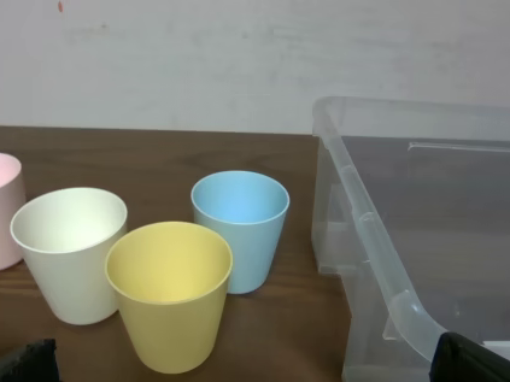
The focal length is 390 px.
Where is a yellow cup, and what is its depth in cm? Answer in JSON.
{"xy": [169, 260], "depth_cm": 27.9}
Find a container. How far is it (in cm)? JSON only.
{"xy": [467, 212], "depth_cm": 40.7}
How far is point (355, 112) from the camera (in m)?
0.342
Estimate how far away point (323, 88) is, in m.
0.571
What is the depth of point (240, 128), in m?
0.602
